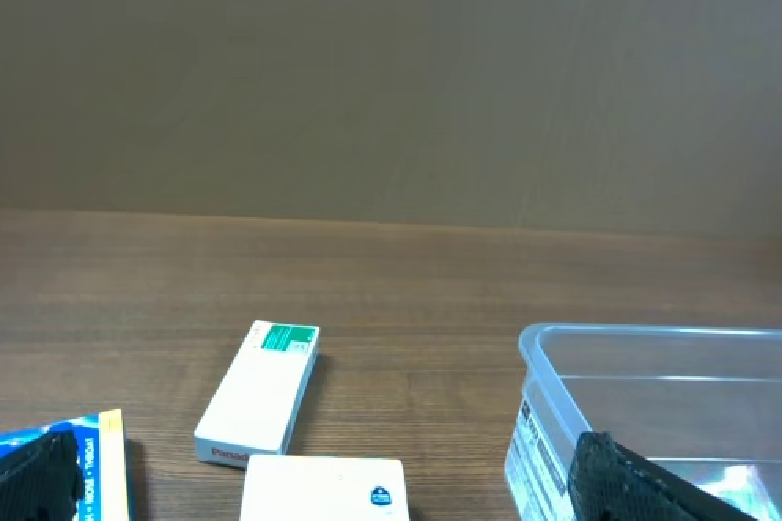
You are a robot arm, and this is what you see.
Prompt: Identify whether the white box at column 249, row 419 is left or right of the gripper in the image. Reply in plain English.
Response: From what I can see, left.

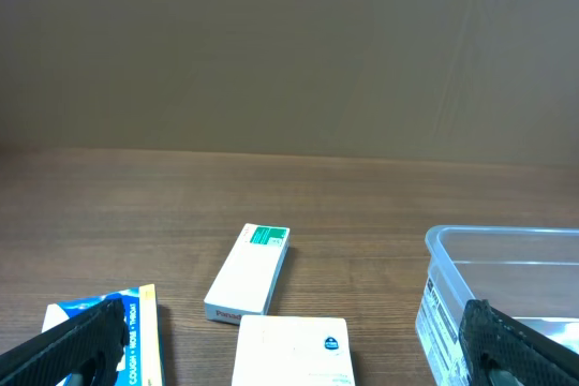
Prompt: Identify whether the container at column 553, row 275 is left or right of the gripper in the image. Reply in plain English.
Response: From what I can see, right.

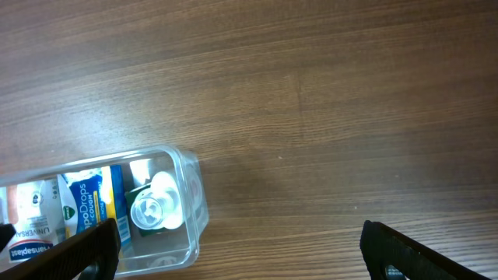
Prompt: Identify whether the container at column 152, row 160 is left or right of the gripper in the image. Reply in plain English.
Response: From what I can see, left.

